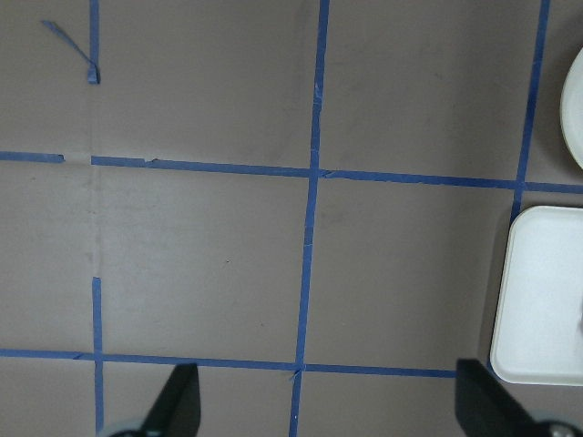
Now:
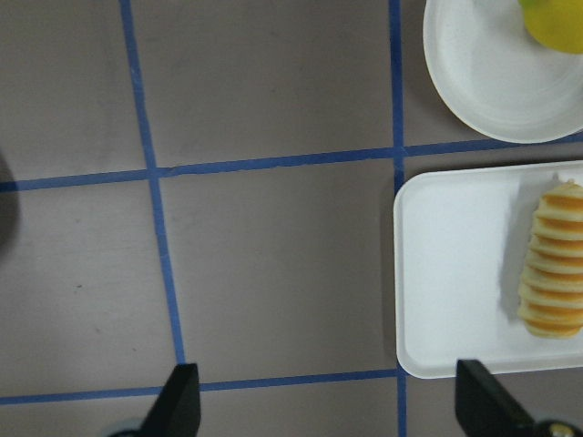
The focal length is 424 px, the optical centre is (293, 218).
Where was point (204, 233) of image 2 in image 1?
[346, 230]
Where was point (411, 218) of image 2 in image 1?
[520, 241]
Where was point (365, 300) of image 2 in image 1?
[469, 308]
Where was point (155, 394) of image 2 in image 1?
[270, 369]
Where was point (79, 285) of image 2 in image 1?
[227, 260]
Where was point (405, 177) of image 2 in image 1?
[521, 208]
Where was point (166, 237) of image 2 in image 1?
[312, 229]
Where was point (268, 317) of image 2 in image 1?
[384, 311]
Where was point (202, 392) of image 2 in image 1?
[312, 372]
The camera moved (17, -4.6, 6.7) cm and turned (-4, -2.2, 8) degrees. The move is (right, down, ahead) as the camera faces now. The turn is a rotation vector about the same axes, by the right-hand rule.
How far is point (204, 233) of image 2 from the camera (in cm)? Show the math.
Same point in image 1: (346, 230)
Lens distortion: small
Without the rotation = (346, 230) rotated by (4, 2.2, -8) degrees = (362, 192)
Parallax in x = 362 - 204 = 158 px
Pixels from centre = 362 - 293 = 69 px
Depth = (focal length * move right - pixels from centre * move ahead) / parallax = (424 * 17 - 69 * 6.7) / 158 = (7208 - 462.3) / 158 = 6745.7 / 158 = 42.7 cm
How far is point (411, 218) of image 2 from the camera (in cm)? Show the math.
Same point in image 1: (520, 241)
Lens distortion: small
Without the rotation = (520, 241) rotated by (4, 2.2, -8) degrees = (541, 178)
Parallax in x = 541 - 411 = 130 px
Pixels from centre = 541 - 293 = 248 px
Depth = (focal length * move right - pixels from centre * move ahead) / parallax = (424 * 17 - 248 * 6.7) / 130 = (7208 - 1661.6) / 130 = 5546.4 / 130 = 42.7 cm
